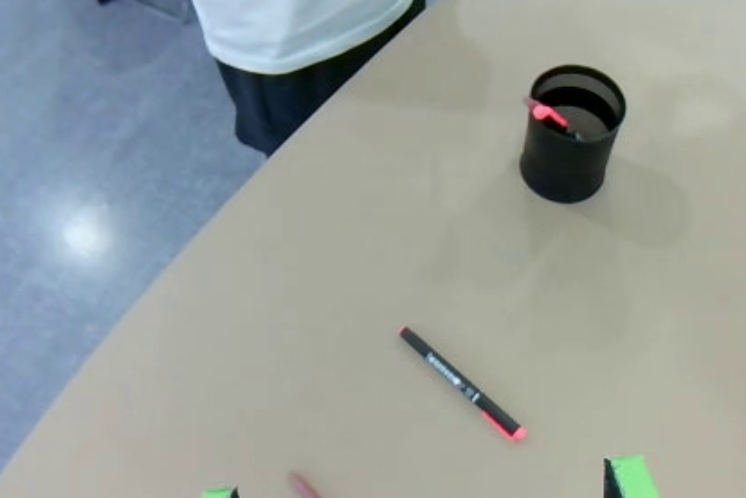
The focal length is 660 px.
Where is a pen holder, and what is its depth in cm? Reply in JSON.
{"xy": [566, 157], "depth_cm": 53.4}
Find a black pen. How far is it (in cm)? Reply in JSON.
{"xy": [491, 410], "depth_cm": 52.0}
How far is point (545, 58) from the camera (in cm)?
66.3
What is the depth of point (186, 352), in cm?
56.2
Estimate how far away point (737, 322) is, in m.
0.542
